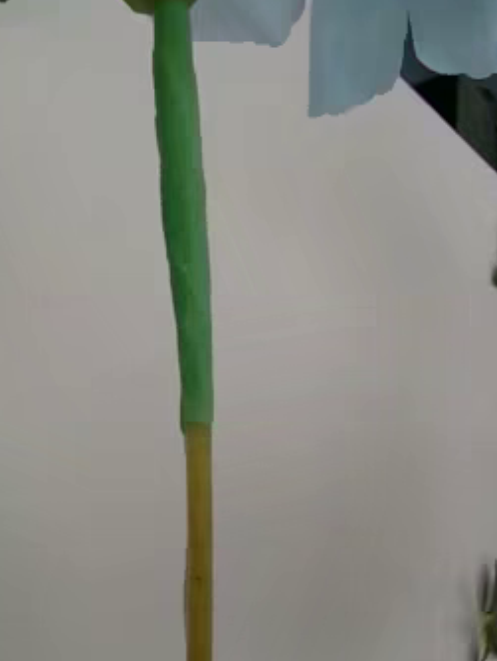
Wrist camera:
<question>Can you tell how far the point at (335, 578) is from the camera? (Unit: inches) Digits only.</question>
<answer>23.4</answer>
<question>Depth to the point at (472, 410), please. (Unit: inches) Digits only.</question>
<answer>33.6</answer>
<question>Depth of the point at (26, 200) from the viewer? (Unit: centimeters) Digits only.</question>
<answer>40.3</answer>
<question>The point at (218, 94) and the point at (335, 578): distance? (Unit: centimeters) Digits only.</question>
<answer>36.8</answer>
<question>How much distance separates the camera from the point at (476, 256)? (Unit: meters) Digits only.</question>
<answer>0.912</answer>
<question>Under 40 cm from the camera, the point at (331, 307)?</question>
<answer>No.</answer>
